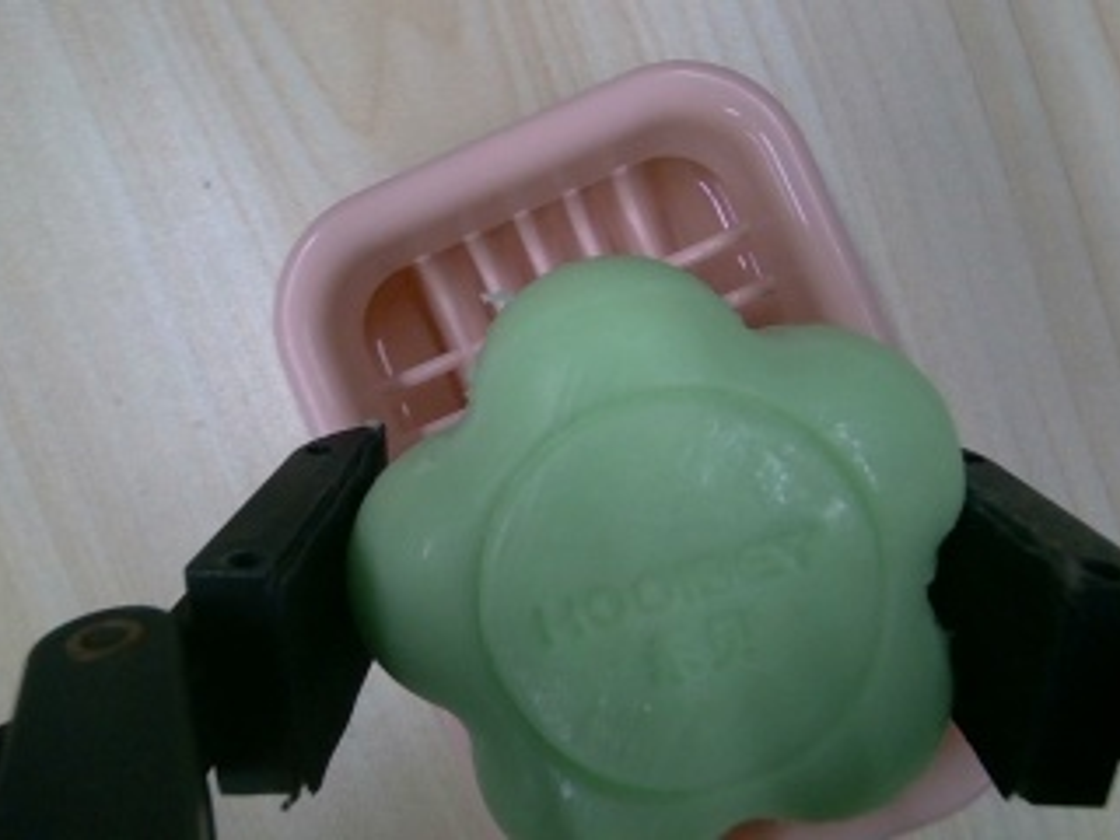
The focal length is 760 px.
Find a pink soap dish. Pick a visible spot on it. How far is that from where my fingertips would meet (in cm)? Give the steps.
Where the fingertips would meet: at (615, 463), depth: about 11.2 cm
Pink soap dish: at (663, 169), depth: about 12.6 cm
Forward = object depth - fingertip depth = 12.6 - 11.2 = 1.4 cm
Right of the fingertips: about 0.9 cm
Down from the fingertips: about -4.8 cm
Total distance = sqrt(forward^2 + right^2 + down^2) = sqrt(1.4^2 + 0.9^2 + (-4.8)^2) = 5.1 cm
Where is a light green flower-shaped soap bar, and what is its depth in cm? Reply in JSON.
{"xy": [642, 551], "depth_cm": 6.7}
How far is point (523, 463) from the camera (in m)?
0.068
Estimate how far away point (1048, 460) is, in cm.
14.3
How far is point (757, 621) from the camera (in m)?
0.068
